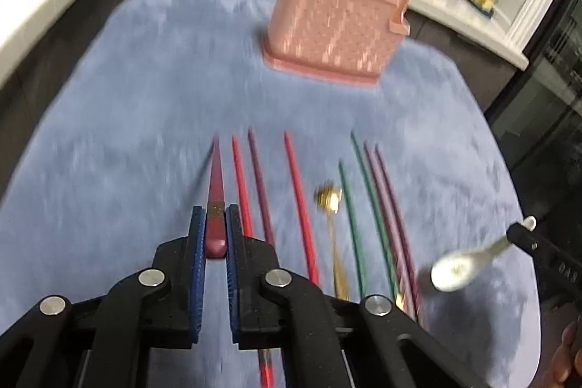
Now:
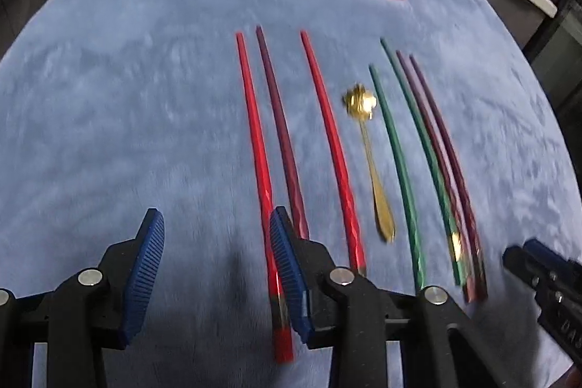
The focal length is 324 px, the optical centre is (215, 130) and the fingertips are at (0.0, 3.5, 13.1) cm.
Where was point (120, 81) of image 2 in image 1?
[139, 179]
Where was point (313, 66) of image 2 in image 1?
[293, 166]
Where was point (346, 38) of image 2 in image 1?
[322, 134]
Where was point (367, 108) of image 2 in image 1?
[333, 205]
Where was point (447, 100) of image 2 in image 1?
[403, 185]
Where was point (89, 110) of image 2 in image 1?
[116, 204]
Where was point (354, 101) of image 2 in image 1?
[323, 199]
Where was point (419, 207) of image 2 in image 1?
[370, 278]
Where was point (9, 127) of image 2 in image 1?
[47, 212]
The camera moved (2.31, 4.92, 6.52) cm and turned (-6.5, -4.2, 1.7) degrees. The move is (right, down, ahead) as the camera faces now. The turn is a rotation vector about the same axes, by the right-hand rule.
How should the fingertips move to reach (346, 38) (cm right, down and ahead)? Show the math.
Match in image 1: (322, 134)
Lens distortion: too large to triangulate
Estimated depth: about 28.3 cm
Right of the camera: about 12.5 cm
Down from the camera: about -8.9 cm
Offset = (right, down, depth) - fingertips = (12.5, -8.9, 28.3) - (0.0, 3.5, 13.1) = (12.5, -12.4, 15.2) cm
Would the fingertips close on that exact spot? no
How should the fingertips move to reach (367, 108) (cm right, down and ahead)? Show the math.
Match in image 1: (333, 205)
Lens distortion: too large to triangulate
Estimated depth: about 22.3 cm
Right of the camera: about 11.4 cm
Down from the camera: about -1.7 cm
Offset = (right, down, depth) - fingertips = (11.4, -1.7, 22.3) - (0.0, 3.5, 13.1) = (11.4, -5.2, 9.2) cm
Would the fingertips close on that exact spot? no
